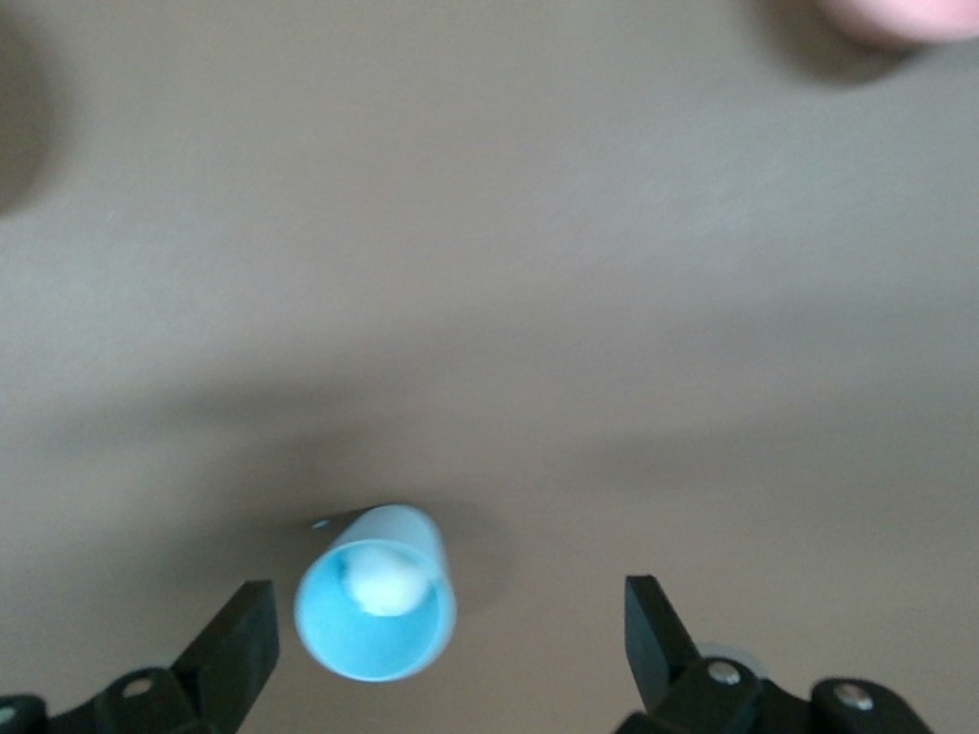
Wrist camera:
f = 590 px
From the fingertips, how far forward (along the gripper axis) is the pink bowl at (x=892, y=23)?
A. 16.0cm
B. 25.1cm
A
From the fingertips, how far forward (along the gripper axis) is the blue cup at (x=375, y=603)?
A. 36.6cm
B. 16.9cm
B
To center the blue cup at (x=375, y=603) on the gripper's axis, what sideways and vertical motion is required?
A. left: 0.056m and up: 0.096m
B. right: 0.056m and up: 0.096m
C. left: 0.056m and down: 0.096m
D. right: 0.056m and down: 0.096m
C
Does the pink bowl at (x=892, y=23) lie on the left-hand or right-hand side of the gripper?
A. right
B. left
A
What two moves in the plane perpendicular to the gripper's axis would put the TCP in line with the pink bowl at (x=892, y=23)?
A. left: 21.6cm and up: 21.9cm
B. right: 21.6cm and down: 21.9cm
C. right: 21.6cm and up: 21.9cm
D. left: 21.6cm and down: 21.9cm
C
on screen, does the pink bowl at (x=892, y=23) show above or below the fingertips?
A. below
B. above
B
